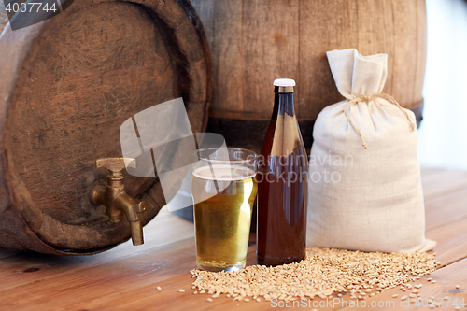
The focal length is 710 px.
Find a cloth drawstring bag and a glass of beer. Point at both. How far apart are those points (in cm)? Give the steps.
Cloth drawstring bag: at (364, 164), depth ~ 103.3 cm
Glass of beer: at (223, 206), depth ~ 95.5 cm
Offset in the image plane ~ 21.0 cm
Depth offset = 103.3 - 95.5 = 7.8 cm
Total distance = sqrt(offset in the image plane**2 + depth offset**2) = sqrt(21.0**2 + 7.8**2) = 22.4 cm
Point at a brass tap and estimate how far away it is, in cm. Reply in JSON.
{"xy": [120, 196], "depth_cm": 99.1}
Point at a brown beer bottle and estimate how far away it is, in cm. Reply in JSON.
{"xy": [282, 185], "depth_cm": 98.8}
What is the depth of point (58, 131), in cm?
97.4
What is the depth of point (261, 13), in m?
1.10
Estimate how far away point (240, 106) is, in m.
1.14
